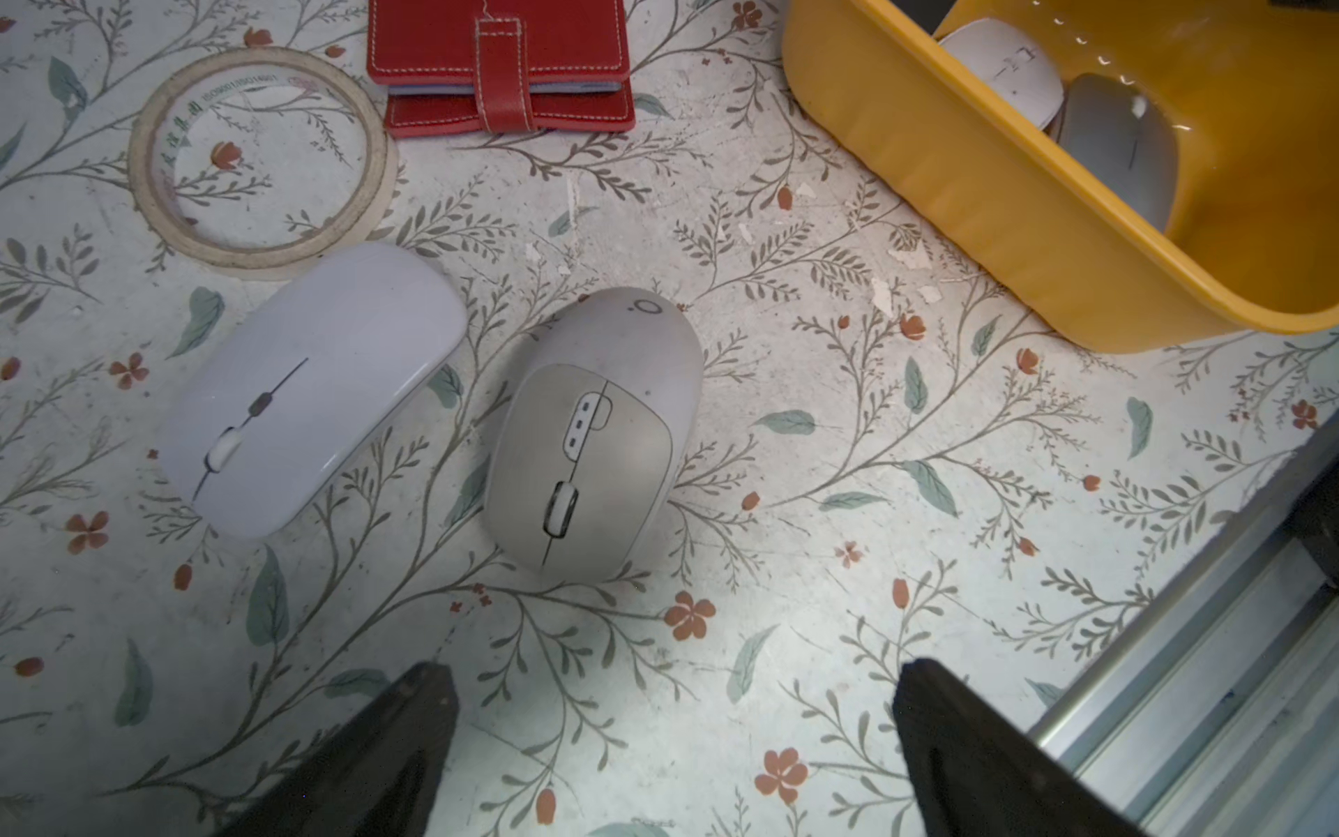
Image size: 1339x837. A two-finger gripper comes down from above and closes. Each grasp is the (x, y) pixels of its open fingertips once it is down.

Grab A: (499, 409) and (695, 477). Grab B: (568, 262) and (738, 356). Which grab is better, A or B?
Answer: A

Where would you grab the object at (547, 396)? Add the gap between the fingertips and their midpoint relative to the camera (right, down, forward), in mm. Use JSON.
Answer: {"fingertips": [[503, 380], [704, 472]], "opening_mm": 83, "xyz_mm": [-25, 4, 179]}

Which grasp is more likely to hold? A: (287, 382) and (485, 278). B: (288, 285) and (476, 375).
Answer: B

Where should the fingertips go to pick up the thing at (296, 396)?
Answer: [[220, 334], [376, 511]]

